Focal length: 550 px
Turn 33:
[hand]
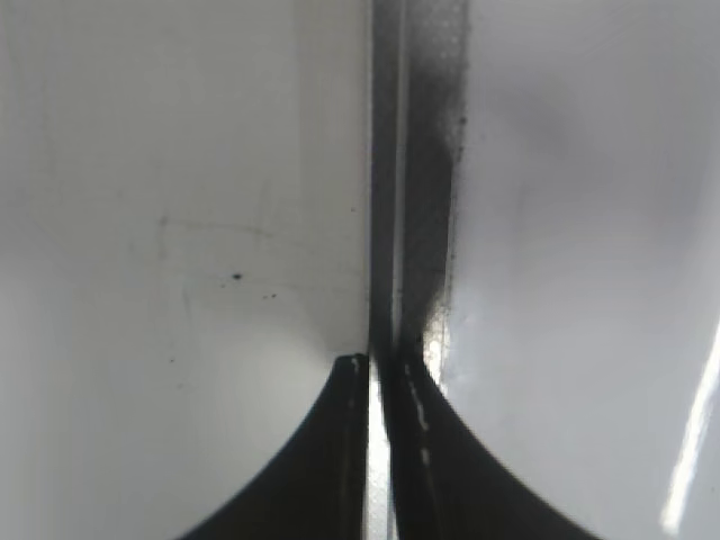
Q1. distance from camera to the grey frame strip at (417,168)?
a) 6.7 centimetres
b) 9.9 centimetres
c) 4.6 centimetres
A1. b

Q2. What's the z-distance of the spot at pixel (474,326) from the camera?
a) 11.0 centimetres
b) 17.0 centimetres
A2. a

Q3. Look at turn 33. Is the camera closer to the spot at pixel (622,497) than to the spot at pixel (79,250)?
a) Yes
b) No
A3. b

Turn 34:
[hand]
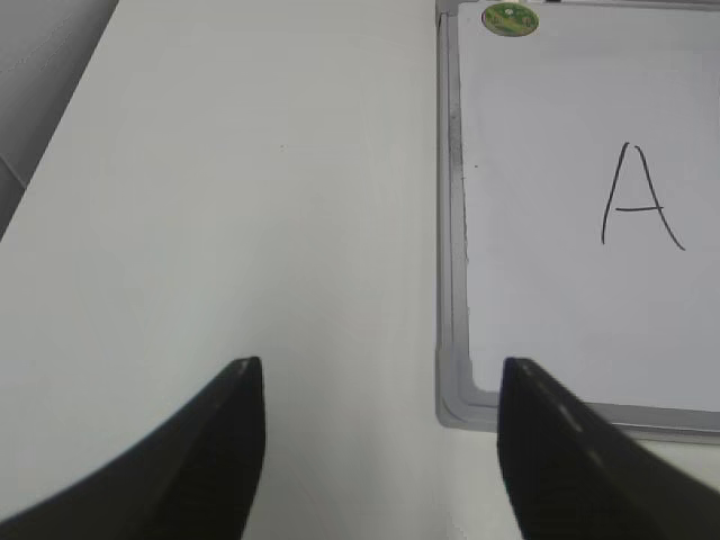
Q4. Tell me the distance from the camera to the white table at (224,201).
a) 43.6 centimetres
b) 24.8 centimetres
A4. a

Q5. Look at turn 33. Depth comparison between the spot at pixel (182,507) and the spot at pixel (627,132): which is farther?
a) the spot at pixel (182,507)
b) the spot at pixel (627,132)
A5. a

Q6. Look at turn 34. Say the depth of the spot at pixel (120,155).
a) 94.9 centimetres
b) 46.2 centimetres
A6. b

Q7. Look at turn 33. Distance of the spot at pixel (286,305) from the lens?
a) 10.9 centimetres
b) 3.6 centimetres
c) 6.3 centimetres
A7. a

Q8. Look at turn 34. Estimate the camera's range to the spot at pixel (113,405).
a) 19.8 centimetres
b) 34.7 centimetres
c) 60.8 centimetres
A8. b

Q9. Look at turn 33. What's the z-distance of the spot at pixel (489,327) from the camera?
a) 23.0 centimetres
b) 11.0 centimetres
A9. b

